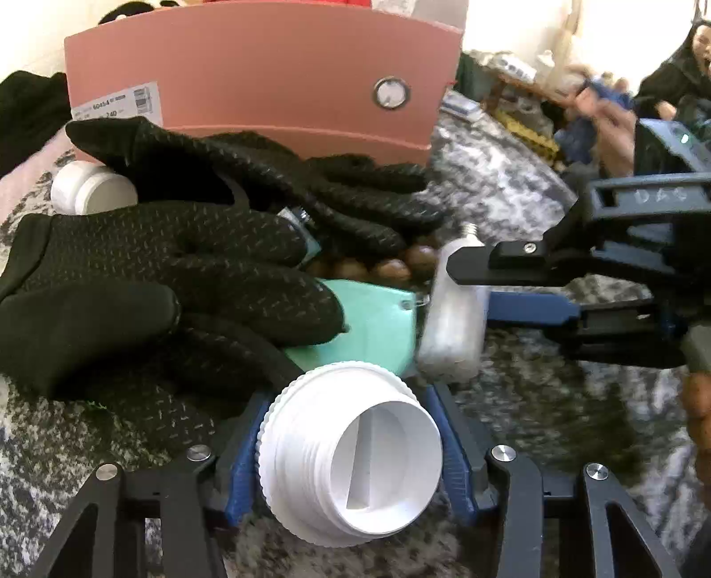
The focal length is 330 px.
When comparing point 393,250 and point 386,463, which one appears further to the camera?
point 393,250

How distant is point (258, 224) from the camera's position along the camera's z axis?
126 millimetres

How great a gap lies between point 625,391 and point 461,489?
0.588 ft

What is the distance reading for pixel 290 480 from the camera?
0.225 feet

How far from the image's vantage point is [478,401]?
142mm

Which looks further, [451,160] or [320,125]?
[451,160]

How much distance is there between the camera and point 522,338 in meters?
0.171

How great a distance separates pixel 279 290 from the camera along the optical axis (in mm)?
118

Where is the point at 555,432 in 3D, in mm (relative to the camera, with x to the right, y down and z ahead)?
(100, 65, 136)

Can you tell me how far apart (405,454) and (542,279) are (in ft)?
0.296

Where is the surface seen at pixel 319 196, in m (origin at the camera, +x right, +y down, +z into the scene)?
(-0.017, -0.052, 0.158)

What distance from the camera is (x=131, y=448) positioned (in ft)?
0.330

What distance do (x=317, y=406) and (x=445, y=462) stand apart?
3.6cm

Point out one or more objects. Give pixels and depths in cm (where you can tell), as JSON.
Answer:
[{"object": "white threaded plastic cap", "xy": [351, 454], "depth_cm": 7.8}, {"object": "pink cardboard box", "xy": [267, 80], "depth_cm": 18.6}, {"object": "white bottle", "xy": [89, 189], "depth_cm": 12.8}, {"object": "person", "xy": [667, 89]}, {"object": "white screw-base bulb", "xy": [449, 338], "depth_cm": 13.4}]

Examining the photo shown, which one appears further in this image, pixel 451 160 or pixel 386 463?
pixel 451 160

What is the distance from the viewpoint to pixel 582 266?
11.0 cm

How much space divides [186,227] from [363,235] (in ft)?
0.257

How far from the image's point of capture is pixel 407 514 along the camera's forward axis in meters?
0.073
